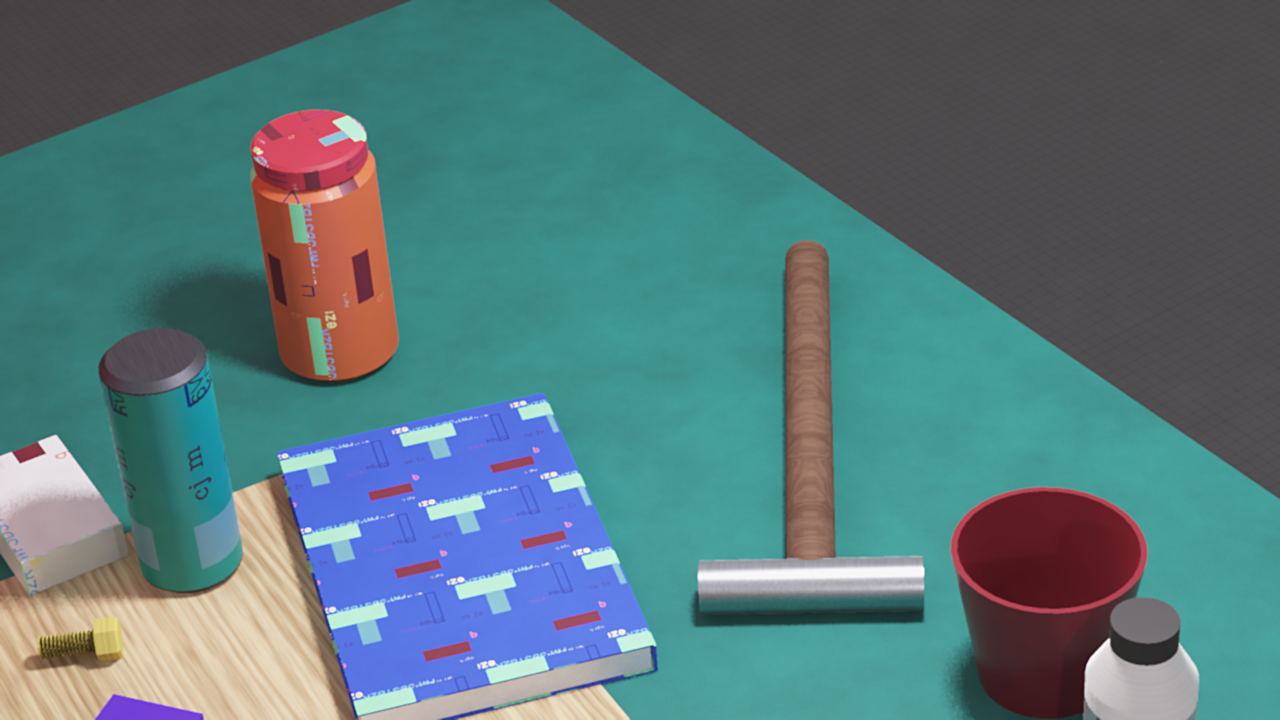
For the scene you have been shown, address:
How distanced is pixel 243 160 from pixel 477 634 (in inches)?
19.85

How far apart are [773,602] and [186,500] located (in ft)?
0.97

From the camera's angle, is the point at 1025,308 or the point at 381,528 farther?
the point at 1025,308

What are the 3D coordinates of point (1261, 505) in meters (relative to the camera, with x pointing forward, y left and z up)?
(1.468, -0.317, -0.074)

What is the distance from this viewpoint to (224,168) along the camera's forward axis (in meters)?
1.79

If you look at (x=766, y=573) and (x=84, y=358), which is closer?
(x=766, y=573)

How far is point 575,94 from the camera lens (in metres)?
1.84

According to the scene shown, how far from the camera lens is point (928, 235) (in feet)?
10.53

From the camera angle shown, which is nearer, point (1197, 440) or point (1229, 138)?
point (1197, 440)

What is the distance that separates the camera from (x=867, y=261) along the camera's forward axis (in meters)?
1.67

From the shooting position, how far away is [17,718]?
1395mm

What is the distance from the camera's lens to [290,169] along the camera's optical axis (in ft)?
4.98

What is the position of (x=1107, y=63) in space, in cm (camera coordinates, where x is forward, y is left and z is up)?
(348.3, -56.6, 35.9)

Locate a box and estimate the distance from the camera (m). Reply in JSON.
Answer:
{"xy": [53, 518], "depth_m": 1.482}

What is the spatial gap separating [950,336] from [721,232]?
170 mm

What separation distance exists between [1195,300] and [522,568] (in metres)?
1.77

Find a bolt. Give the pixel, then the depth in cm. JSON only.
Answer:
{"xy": [86, 641], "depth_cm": 141.8}

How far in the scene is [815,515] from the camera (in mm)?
1444

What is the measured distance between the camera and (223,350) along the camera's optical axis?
5.359 ft
